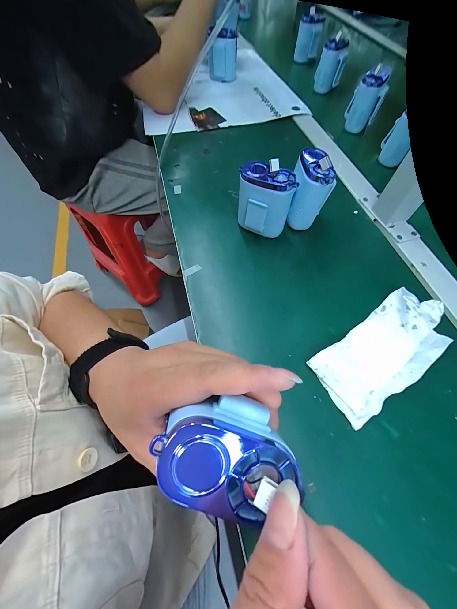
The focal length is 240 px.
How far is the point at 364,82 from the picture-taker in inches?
16.55

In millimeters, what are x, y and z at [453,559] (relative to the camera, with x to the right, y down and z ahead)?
(177, 200, 186)

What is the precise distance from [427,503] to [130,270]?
39.42 inches

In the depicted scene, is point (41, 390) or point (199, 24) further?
point (199, 24)

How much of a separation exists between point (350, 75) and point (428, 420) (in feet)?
2.459

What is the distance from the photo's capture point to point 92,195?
2.140 feet

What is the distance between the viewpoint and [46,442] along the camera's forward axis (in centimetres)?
16.3

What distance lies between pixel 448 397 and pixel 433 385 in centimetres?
2.0

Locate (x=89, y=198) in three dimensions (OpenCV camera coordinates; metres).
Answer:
(-0.385, -0.294, 0.658)

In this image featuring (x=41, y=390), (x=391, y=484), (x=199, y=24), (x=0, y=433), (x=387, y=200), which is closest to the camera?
(x=0, y=433)

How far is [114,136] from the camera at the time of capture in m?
0.716

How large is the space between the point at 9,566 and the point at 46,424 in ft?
0.225

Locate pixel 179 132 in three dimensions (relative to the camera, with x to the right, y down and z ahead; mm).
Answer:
(-99, -347, 480)

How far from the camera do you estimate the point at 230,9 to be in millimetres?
484

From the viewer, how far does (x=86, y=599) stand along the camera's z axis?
0.439ft

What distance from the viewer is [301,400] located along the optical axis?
241 millimetres

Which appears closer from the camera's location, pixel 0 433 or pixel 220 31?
pixel 0 433

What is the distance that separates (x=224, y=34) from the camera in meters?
0.501

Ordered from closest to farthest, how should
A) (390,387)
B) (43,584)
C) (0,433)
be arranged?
(43,584) → (0,433) → (390,387)

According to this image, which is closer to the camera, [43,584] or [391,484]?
[43,584]

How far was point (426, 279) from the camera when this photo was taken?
1.028 feet

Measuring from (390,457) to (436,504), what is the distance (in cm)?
4.5

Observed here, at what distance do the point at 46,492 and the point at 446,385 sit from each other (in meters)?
0.356
